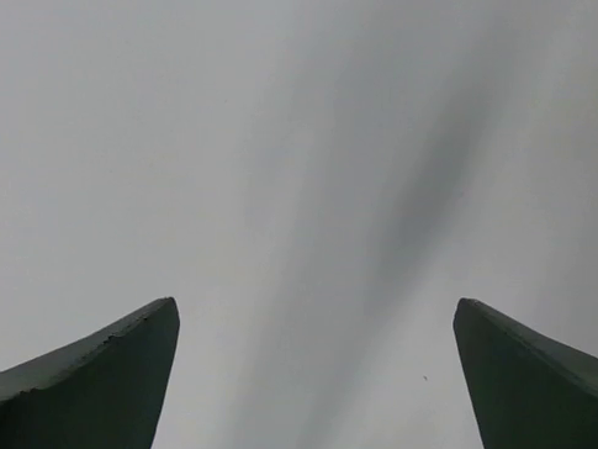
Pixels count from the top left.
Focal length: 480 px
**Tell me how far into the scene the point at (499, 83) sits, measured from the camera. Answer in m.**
0.292

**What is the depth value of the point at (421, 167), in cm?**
31.0

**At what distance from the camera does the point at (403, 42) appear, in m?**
0.306

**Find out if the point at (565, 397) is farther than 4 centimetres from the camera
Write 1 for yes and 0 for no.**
1

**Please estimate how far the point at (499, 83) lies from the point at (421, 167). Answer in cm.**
6.8

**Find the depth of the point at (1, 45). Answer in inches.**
15.7

